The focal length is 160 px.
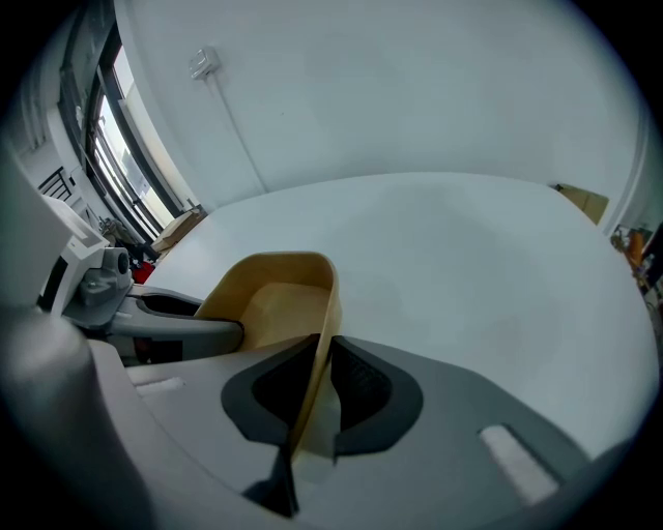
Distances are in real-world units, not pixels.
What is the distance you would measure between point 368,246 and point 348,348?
13.0cm

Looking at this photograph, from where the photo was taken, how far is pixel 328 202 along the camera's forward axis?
293mm

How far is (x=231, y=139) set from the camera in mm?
368

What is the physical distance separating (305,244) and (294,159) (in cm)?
32.9

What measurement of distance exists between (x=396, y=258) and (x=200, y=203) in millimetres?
791

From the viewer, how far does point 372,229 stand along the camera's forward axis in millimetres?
207

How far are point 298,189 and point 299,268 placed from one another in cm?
32.4

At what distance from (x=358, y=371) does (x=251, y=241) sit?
0.285 meters

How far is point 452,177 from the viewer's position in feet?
0.801

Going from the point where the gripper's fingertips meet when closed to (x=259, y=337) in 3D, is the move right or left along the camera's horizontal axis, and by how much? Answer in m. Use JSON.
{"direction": "left", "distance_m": 0.058}

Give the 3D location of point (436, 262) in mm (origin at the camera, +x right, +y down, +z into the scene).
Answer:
(112, 1, 145)

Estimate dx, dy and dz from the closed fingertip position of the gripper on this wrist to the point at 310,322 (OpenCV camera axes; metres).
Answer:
(-0.010, 0.000, 0.024)

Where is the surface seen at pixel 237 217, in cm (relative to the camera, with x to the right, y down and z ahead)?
(-26.0, -12.3, 40.0)

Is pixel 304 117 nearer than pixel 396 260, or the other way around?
pixel 396 260

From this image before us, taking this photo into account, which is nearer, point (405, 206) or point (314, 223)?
point (405, 206)

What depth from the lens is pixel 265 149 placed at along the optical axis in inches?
15.30

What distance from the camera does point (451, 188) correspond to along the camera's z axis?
21.9 cm

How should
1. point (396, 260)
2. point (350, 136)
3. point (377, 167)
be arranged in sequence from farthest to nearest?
point (377, 167), point (350, 136), point (396, 260)

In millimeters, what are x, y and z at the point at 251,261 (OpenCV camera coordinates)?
(-76, 0, 143)

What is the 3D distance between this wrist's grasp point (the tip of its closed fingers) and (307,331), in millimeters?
26

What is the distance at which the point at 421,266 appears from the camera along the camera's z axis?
0.148 meters

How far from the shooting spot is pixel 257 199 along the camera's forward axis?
0.453 metres

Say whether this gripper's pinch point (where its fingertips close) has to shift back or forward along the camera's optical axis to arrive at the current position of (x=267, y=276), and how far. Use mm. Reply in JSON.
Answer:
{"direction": "forward", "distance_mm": 45}

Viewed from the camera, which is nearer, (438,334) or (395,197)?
(438,334)

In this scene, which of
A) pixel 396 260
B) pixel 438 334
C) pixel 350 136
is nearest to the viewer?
pixel 438 334

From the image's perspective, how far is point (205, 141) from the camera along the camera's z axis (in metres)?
0.371

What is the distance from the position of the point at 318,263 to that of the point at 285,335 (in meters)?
0.071
